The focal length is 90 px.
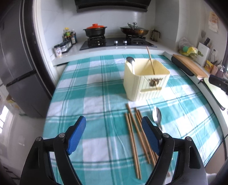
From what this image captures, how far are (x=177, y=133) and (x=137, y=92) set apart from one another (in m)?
0.224

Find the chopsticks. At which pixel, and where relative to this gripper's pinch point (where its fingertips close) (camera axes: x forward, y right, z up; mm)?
[139, 134], offset (119, 83, -91)

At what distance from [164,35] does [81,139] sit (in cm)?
130.7

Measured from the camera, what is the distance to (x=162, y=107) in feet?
1.040

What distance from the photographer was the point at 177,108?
307 millimetres

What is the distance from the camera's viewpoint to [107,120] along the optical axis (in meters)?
0.293

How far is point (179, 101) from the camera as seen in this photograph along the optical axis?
0.332m

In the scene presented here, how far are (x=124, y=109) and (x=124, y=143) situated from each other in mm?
130

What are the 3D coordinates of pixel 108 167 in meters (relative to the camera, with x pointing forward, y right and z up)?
(0.183, -0.013, -0.204)

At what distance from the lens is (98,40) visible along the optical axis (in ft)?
2.477

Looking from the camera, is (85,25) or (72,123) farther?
(85,25)

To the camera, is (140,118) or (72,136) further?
(140,118)

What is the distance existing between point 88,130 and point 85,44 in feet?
2.835

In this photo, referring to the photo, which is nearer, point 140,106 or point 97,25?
point 140,106

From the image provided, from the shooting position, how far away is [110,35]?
3.278 feet

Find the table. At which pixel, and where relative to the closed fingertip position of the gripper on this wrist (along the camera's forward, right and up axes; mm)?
[92, 91], offset (259, -92, 48)

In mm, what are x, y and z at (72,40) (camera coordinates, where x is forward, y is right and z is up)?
(843, -496, 658)

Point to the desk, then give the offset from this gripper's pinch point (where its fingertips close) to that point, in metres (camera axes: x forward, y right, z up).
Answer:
(92, 99), offset (0.224, -0.084, 0.012)

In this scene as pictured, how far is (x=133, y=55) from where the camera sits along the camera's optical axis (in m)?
0.647

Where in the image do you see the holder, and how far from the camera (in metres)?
(145, 79), 0.266 metres

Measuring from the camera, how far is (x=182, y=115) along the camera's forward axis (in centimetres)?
28.1
